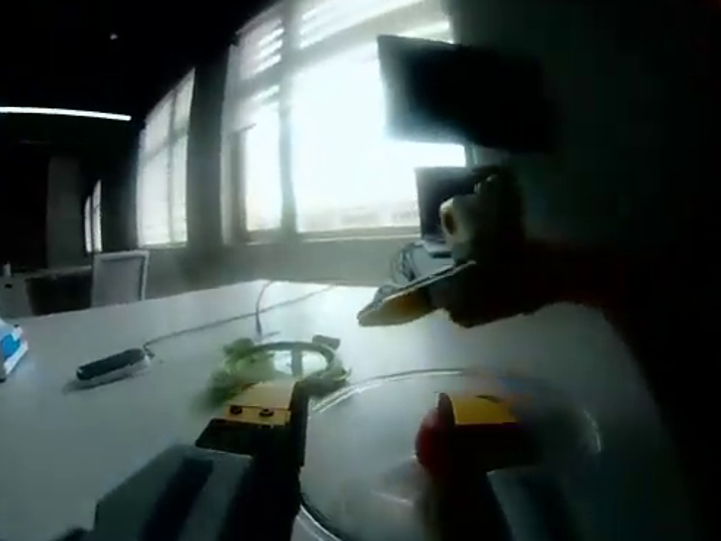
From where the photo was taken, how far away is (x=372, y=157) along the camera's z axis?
4.936 feet

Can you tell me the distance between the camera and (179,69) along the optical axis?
2.497 metres

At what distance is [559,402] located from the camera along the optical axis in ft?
0.493

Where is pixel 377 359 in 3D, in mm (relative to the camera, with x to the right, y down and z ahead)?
(22, 122, 411)

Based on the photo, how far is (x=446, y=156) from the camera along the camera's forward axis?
51.42 inches

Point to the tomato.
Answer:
(440, 437)

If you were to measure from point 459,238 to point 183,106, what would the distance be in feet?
11.123

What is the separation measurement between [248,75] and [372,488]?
2.571 metres

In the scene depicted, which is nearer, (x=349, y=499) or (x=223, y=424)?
(x=223, y=424)

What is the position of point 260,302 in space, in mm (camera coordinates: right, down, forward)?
(-272, 89, 810)

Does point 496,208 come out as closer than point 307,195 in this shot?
Yes

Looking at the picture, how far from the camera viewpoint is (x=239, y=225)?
85.13 inches

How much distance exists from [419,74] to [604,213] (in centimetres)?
82.3

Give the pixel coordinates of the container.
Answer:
(537, 418)

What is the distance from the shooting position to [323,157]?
5.467ft

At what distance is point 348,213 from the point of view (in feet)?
5.322

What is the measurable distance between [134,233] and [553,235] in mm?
4598

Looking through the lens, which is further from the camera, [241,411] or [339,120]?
[339,120]

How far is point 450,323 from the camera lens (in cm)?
54.8
